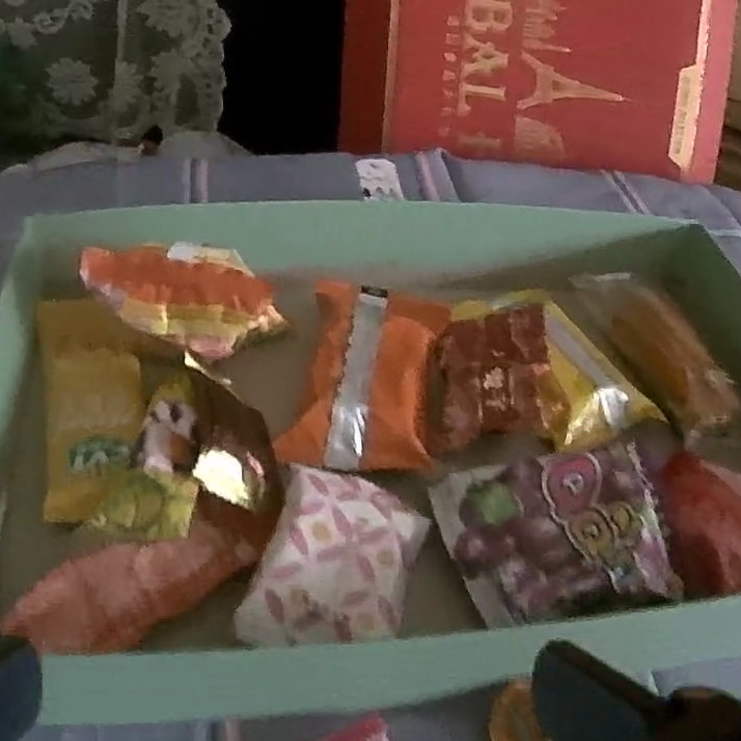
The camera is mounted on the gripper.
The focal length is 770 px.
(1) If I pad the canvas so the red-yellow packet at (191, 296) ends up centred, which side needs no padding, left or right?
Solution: right
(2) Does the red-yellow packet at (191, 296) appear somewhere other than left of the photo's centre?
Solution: no
